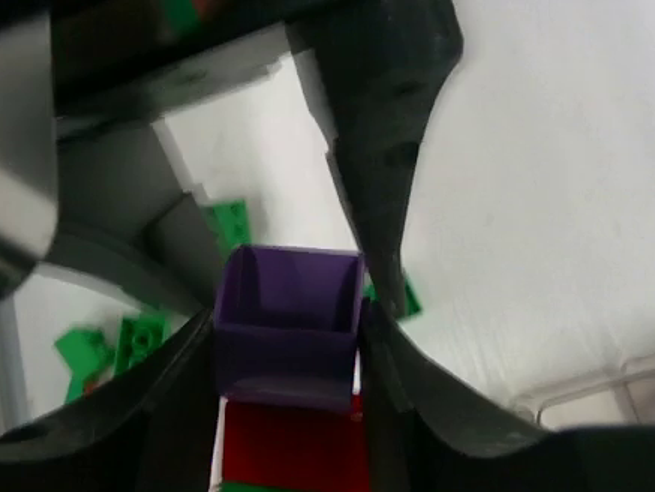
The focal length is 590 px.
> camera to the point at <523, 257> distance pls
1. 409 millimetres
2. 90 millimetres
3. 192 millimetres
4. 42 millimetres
1.
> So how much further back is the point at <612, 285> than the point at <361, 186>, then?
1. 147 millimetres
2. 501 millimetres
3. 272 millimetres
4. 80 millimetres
3.
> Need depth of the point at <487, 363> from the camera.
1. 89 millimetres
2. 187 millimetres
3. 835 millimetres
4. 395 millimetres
4.
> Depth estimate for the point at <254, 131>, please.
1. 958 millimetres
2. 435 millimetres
2.
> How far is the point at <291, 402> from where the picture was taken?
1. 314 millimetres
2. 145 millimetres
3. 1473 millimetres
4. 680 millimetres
2.
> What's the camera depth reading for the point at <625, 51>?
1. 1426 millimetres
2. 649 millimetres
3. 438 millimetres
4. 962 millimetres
3.
